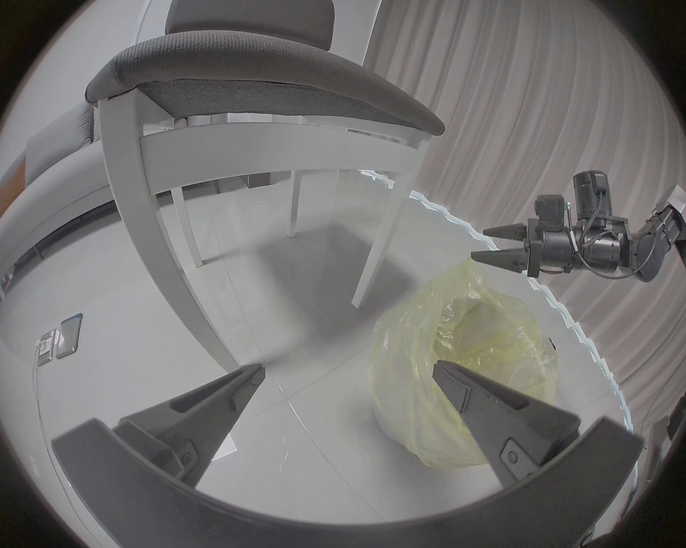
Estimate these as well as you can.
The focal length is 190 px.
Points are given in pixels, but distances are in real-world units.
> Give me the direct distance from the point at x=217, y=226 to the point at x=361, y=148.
Close to 27.5 in.
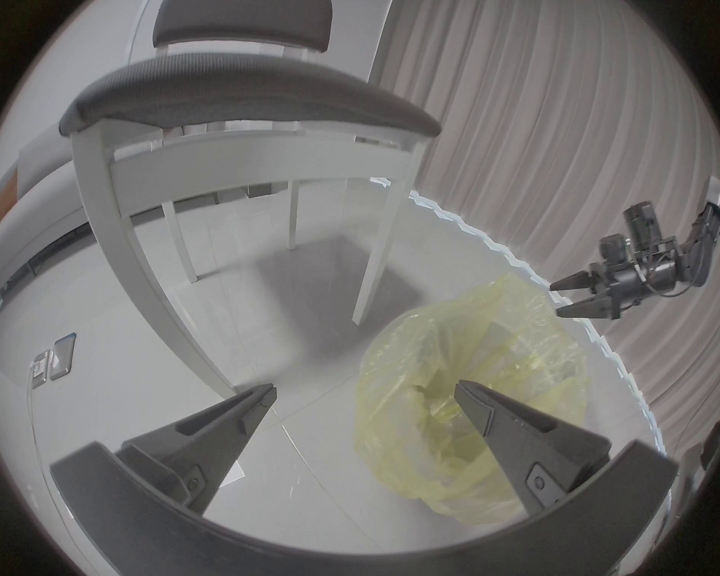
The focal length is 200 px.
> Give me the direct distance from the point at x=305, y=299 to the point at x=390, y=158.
Close to 15.9 in.
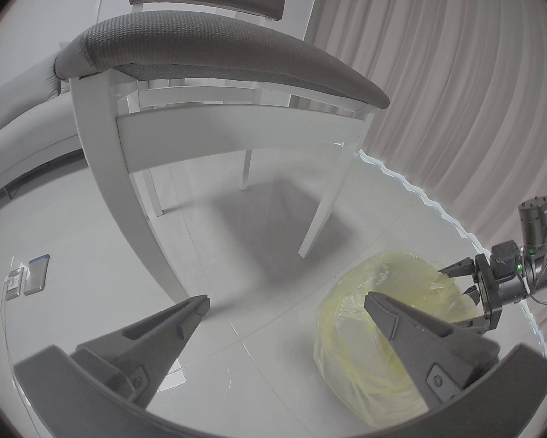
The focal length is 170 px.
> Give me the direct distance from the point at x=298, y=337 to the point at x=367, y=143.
Close to 61.1 in.
